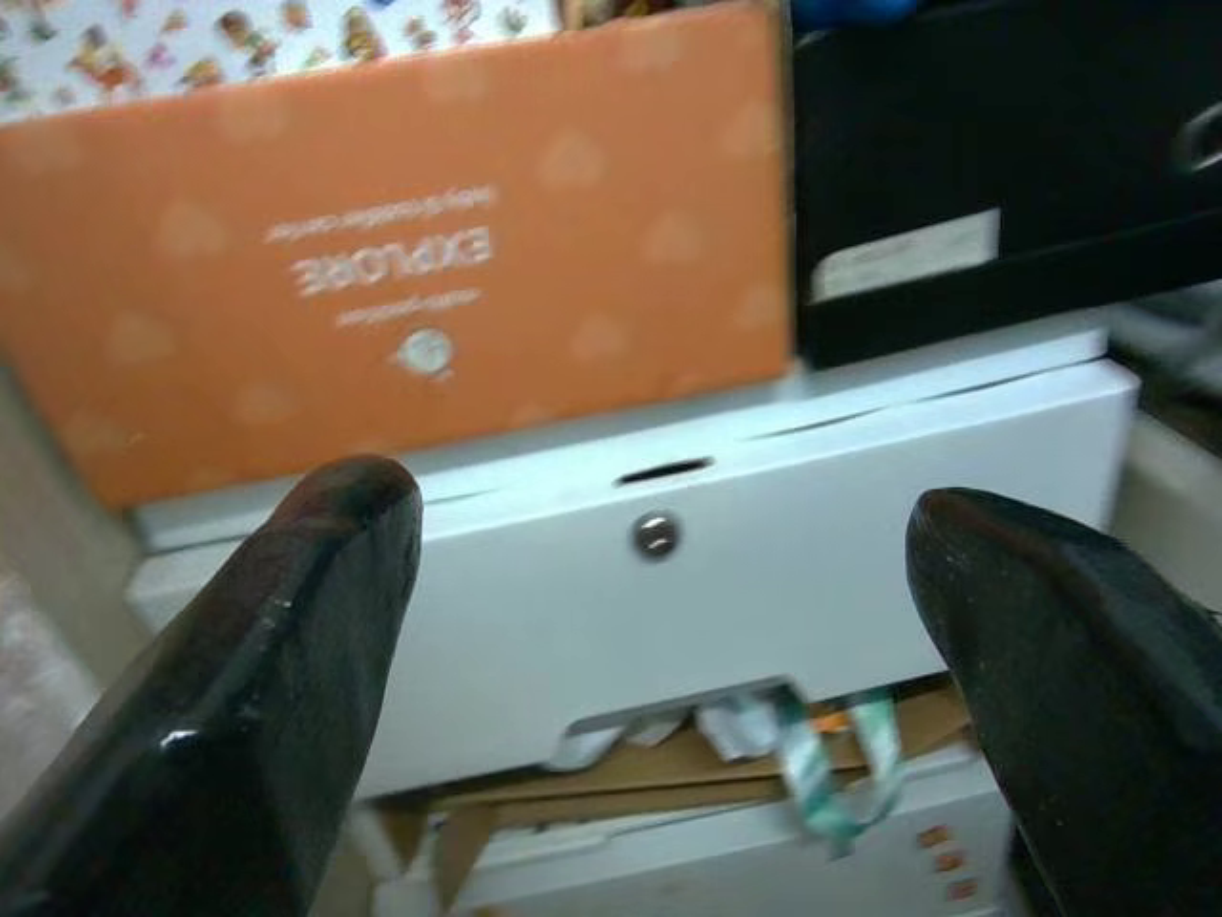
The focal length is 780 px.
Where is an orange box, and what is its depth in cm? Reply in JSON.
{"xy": [270, 277], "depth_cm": 27.1}
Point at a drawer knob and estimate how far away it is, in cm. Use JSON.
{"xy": [655, 533], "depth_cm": 33.9}
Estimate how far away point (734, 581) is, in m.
0.359
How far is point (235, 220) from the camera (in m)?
0.259
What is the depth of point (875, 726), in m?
0.442
